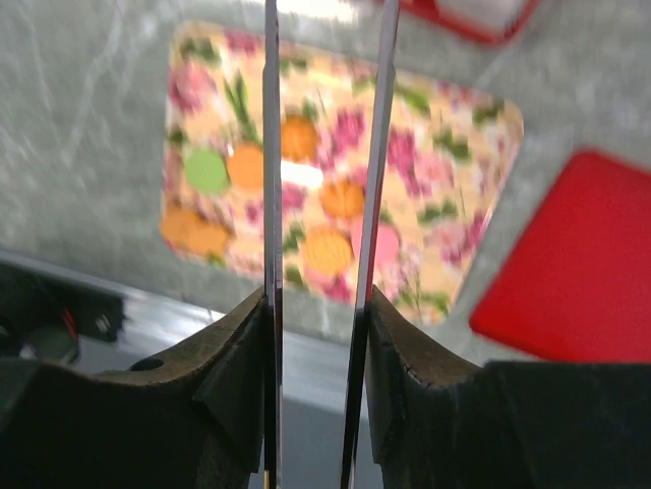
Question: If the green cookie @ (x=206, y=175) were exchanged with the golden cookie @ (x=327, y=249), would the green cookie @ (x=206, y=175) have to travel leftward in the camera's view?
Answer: No.

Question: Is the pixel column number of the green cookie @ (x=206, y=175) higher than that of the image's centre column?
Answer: No.

